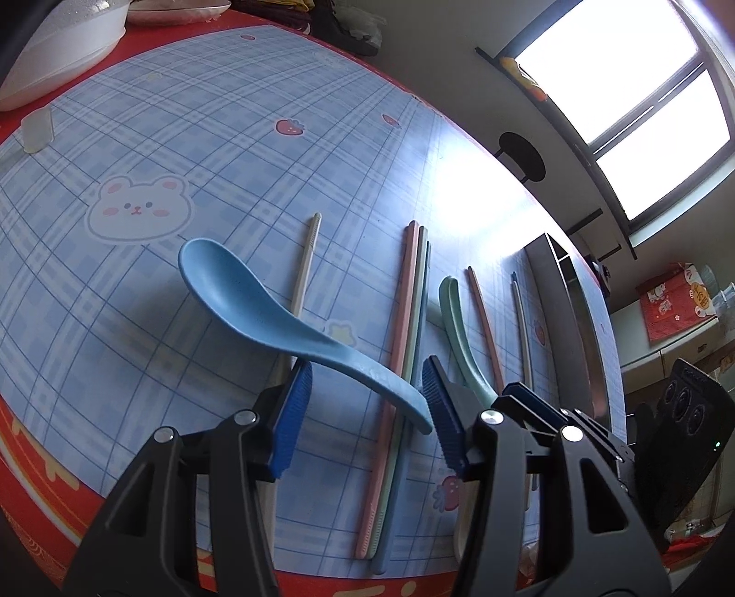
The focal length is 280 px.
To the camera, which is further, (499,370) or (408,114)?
(408,114)

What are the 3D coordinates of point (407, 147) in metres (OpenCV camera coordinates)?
(0.046, -0.169, 0.291)

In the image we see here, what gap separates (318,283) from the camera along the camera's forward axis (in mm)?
154

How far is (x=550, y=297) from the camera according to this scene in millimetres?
293

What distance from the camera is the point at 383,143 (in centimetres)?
26.6

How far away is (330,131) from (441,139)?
0.217m

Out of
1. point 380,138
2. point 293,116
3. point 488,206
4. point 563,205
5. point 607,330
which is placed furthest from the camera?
point 563,205

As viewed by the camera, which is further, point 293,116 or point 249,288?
point 293,116

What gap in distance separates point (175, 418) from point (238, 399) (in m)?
0.030

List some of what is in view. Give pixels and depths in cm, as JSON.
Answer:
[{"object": "blue spoon", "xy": [276, 317], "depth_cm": 11.6}]

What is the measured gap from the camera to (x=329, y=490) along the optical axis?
0.107 meters

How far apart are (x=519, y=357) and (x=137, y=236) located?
0.976 feet

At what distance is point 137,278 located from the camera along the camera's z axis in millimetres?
100

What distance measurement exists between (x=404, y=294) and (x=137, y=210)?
16.9 centimetres

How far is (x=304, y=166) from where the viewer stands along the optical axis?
188 mm

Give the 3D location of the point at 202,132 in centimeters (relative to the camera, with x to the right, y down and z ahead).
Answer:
(-11.9, -11.8, 15.4)

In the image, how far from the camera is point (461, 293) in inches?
8.62

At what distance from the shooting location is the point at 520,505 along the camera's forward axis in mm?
42
